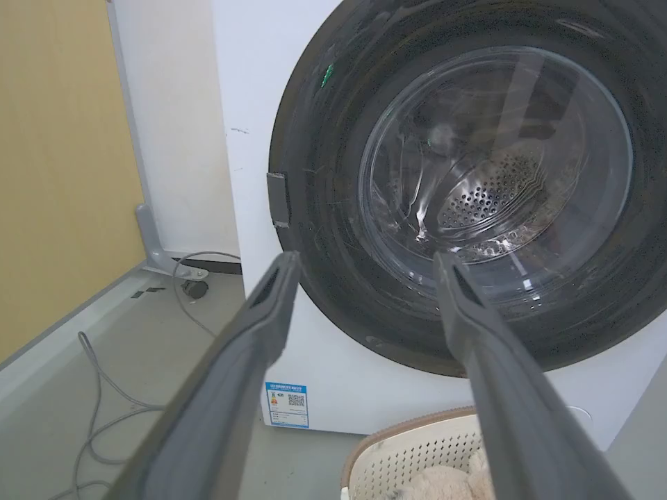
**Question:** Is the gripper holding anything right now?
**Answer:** No, the jaws are open with nothing between them.

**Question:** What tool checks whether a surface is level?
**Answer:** A spirit level

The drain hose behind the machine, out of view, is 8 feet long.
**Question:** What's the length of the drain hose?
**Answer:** 8 feet

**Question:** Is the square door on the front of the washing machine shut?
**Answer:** The washing machine's door is round, not square, and it looks shut.

**Question:** What's the additional depth of the yellow panel located at (15, 173) compared with the door located at (508, 187)? Tell me briefly.
**Answer:** 29.4 cm farther.

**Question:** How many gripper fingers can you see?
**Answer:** Two gripper fingers are visible.

**Question:** From where this photo was taken, how far away is pixel (124, 253)? Tell me briefly.
**Answer:** Close to 100.8 cm.

